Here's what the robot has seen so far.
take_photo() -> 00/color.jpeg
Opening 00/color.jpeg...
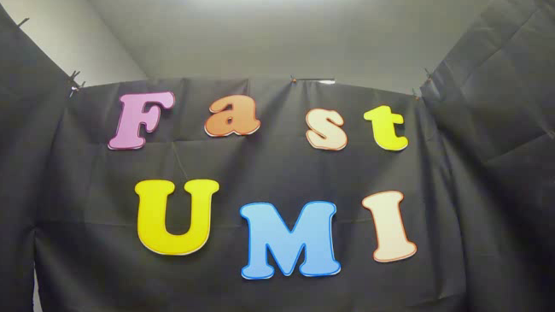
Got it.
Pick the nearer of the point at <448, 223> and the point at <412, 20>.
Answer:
The point at <448, 223>.
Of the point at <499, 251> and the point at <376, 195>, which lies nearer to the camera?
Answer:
The point at <499, 251>.
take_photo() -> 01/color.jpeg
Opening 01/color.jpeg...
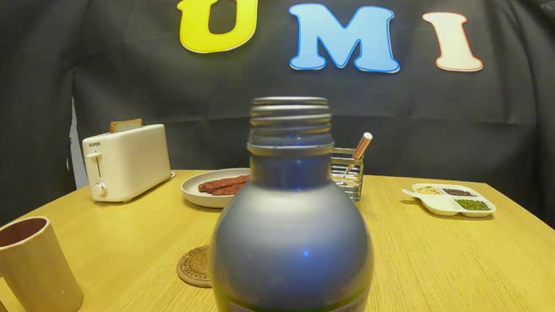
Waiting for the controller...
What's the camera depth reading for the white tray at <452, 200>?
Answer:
About 44.0 centimeters.
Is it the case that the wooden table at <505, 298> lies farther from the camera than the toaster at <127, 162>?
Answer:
Nope.
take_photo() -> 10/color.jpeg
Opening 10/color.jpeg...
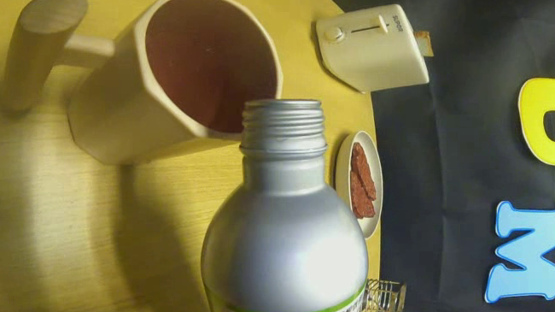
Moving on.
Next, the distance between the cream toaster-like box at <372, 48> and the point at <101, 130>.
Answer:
About 41.3 centimeters.
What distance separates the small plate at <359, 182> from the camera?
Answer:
About 47.9 centimeters.
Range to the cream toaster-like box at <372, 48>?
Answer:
About 41.0 centimeters.
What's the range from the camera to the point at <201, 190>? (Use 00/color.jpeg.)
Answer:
About 96.1 centimeters.
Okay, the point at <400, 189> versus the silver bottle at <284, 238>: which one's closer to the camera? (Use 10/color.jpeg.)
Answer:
The silver bottle at <284, 238>.
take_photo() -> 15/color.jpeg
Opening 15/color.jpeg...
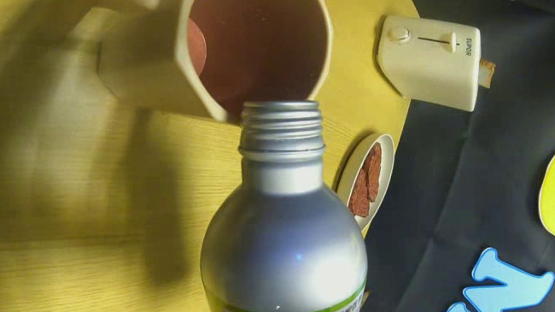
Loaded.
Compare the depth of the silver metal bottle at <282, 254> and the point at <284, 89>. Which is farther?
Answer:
The point at <284, 89>.
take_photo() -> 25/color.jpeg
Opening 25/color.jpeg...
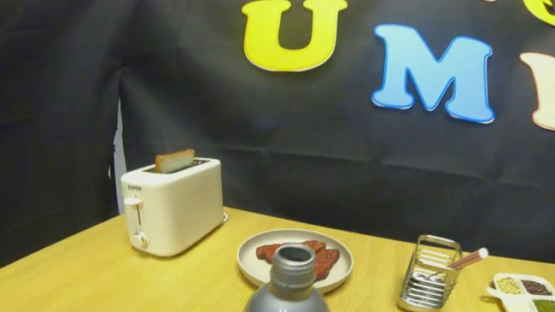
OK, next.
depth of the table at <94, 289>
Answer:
About 33.6 centimeters.
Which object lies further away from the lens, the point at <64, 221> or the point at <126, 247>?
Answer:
The point at <64, 221>.
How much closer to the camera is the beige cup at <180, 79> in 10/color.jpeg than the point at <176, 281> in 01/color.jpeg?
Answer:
8.5 centimeters.
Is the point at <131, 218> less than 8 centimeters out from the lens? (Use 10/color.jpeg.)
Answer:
Nope.
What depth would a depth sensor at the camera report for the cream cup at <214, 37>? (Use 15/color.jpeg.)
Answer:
About 17.5 centimeters.
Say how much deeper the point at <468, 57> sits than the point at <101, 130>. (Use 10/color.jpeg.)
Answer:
About 47.9 centimeters.
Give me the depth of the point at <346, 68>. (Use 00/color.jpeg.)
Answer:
About 286.3 centimeters.
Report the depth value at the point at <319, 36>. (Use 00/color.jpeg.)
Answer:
About 257.9 centimeters.
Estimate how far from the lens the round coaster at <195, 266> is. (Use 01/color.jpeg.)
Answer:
About 28.6 centimeters.
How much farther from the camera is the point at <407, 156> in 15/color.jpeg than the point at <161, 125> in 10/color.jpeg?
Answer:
59.3 centimeters.
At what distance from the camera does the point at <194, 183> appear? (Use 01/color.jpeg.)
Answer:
About 60.8 centimeters.
